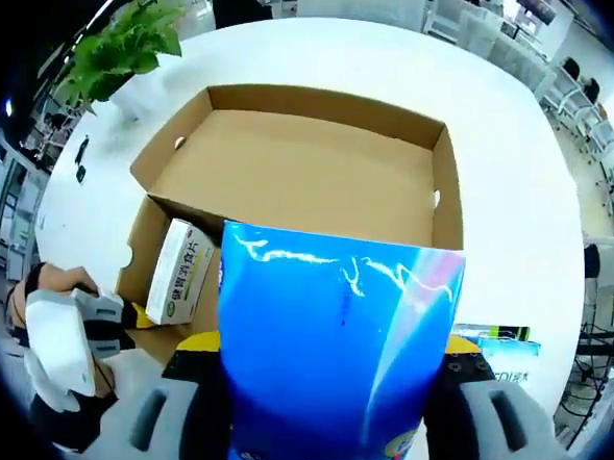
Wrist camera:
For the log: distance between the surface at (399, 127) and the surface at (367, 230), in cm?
12.7 cm
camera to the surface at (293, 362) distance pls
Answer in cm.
6.4 cm
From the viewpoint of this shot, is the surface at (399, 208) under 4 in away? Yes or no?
No
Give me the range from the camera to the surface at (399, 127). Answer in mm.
200 mm
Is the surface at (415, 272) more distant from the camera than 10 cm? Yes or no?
No
